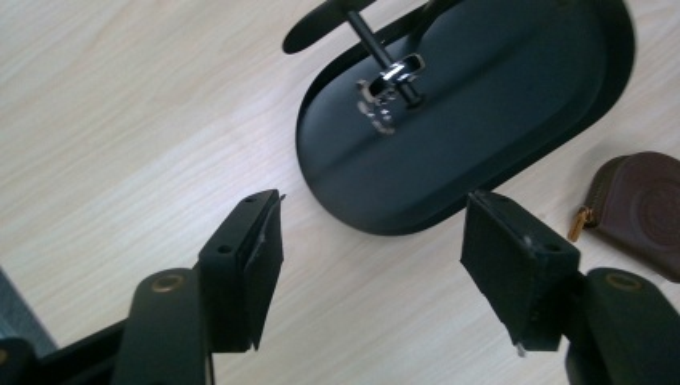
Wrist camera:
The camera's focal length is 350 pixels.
(1) is pixel (502, 77) further away than 100 millimetres from cam
Answer in JSON.
Solution: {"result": true}
(2) what's the real distance pixel (578, 312) to pixel (151, 132)
I need it in mm. Answer in JSON.
Solution: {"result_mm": 313}
(3) farther from camera: pixel (202, 170) than pixel (578, 312)? Answer in JSON.
Solution: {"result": true}
(4) Pixel (377, 158) is how far from the camera, in mm? Answer in JSON.
Solution: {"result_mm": 300}
(5) Distance of pixel (151, 132) from the lens, in mm? Answer in JSON.
Solution: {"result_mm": 292}
(6) Estimate how far from the lens pixel (313, 215) is. I need it in mm. Answer in JSON.
Solution: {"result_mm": 298}
(7) Find the depth of pixel (563, 133). I need it in mm. Answer in JSON.
Solution: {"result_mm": 305}
